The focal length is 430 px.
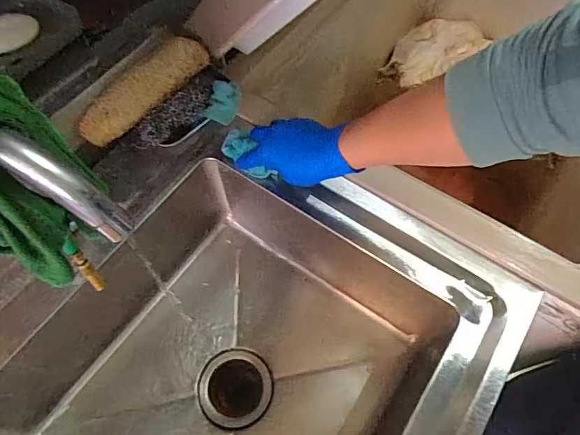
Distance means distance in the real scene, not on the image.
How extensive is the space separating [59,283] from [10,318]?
0.25m

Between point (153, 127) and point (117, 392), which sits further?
point (117, 392)

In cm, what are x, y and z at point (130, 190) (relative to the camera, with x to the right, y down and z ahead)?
(-20.1, -3.4, 53.9)

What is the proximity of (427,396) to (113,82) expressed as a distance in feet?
1.68

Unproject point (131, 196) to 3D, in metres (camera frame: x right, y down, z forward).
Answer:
(-0.202, -0.027, 0.543)

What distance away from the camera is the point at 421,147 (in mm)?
429

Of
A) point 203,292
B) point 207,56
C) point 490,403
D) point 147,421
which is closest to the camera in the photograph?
point 490,403

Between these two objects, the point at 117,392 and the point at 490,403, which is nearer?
the point at 490,403

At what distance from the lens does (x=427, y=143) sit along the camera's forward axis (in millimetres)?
423

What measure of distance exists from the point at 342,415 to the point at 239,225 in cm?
35.7

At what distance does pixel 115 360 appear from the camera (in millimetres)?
669

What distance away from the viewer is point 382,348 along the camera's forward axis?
2.246 ft

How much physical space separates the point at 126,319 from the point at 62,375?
0.375 ft

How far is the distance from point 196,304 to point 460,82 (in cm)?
52.8

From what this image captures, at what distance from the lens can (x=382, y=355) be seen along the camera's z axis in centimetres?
68.0

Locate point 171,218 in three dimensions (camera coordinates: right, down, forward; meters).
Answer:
(-0.192, 0.002, 0.692)

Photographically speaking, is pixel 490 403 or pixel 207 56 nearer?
pixel 490 403

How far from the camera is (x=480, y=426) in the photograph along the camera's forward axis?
461mm

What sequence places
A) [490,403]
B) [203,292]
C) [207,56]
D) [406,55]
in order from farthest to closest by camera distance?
[406,55], [203,292], [207,56], [490,403]

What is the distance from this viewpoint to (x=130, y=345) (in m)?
0.68

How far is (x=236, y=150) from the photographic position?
0.59 metres

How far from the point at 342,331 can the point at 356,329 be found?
0.02 metres

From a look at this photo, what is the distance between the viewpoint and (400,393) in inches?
26.00
